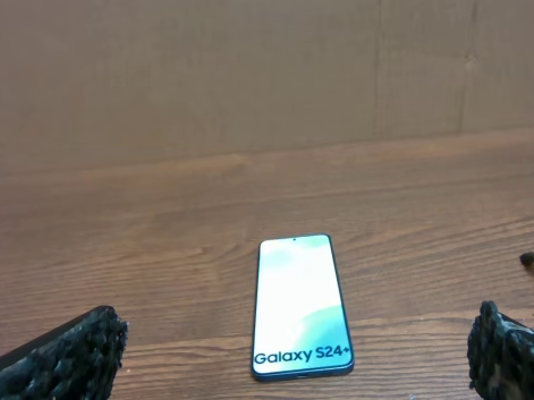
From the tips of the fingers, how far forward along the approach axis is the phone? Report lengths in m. 0.134 m.
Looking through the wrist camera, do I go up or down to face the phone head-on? Down.
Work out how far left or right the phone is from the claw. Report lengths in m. Right: 0.001 m.
